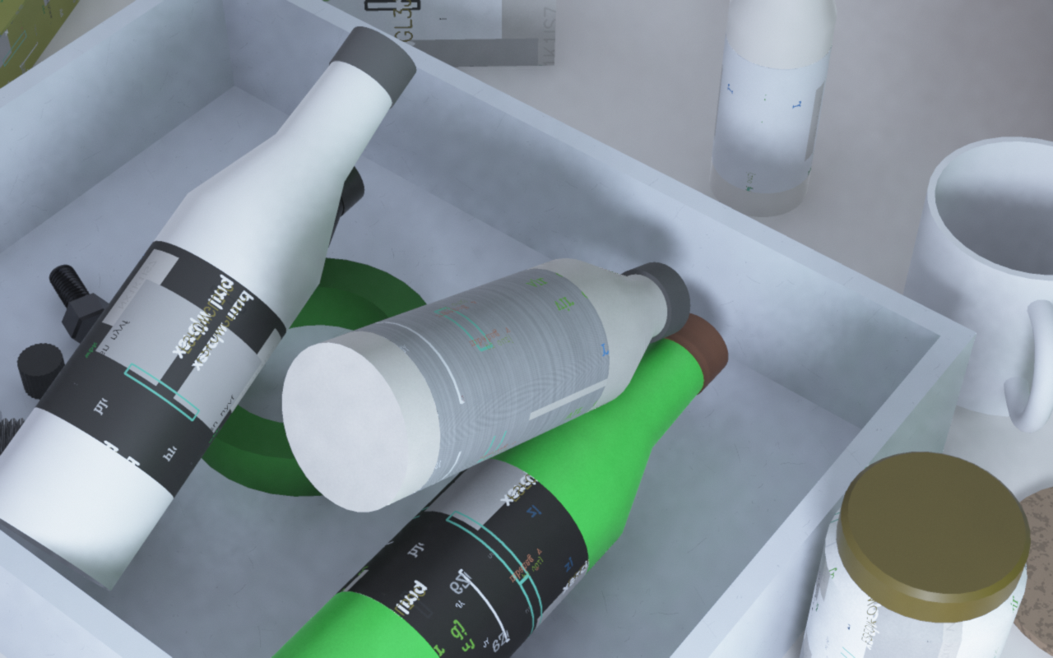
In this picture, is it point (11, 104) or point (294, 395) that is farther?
point (11, 104)

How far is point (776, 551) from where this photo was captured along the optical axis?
24.18 inches

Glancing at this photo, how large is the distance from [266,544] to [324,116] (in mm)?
168

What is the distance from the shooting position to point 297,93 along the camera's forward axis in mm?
861

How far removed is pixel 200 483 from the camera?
72.3 centimetres

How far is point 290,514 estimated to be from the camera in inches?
28.05

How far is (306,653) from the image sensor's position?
23.67 inches

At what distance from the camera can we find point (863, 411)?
0.738m

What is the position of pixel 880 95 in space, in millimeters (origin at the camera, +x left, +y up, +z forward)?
(-176, 116, 897)

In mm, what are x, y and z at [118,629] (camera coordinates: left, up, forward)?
(134, -98, 590)

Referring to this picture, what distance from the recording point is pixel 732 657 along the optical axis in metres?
0.611

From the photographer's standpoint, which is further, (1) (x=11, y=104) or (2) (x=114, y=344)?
(1) (x=11, y=104)

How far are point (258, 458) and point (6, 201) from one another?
19.0 centimetres

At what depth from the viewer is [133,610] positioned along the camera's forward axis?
681mm

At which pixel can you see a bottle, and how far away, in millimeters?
(514, 526), 638 millimeters

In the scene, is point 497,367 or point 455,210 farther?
point 455,210

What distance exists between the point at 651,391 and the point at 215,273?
17.4 cm

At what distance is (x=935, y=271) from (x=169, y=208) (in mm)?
347
